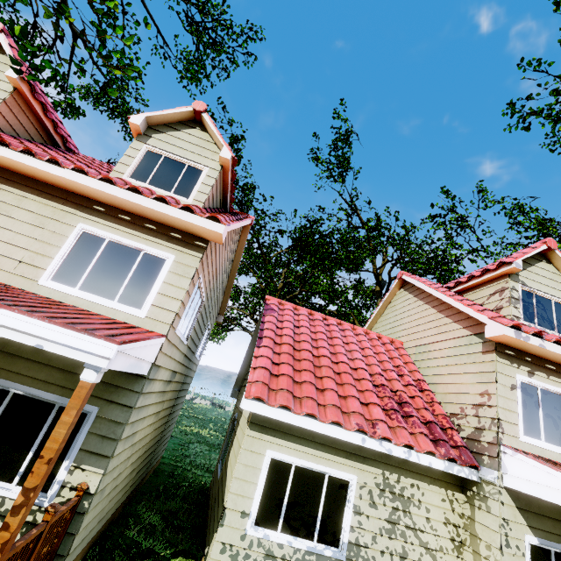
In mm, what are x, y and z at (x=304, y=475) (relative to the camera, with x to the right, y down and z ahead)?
(495, 4006, 5762)

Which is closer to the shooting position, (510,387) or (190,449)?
(510,387)

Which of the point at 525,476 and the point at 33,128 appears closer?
the point at 525,476

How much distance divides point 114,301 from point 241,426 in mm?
4076

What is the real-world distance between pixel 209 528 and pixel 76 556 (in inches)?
105

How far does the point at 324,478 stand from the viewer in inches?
229

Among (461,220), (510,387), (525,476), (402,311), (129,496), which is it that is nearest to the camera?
(525,476)

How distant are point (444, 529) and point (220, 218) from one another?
7.99 metres

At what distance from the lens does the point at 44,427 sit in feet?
14.7

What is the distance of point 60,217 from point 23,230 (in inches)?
26.3

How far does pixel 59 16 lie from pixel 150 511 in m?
13.1

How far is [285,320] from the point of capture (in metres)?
8.76

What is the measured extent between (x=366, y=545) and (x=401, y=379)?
13.0ft

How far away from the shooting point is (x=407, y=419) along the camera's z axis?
21.7 feet

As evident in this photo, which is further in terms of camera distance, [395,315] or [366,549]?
[395,315]

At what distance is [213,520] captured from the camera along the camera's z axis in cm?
604

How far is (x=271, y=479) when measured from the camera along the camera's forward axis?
18.4ft

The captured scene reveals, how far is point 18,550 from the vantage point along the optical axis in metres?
3.03

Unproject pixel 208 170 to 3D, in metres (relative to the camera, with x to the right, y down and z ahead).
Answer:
(-1.74, -2.65, 6.75)

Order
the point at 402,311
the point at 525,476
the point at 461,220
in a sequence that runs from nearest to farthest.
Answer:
the point at 525,476 → the point at 402,311 → the point at 461,220

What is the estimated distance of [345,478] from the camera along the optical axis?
5855 millimetres

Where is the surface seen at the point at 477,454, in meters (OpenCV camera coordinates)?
(4.33, 3.83, 6.17)

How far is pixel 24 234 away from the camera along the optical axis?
5.41 metres
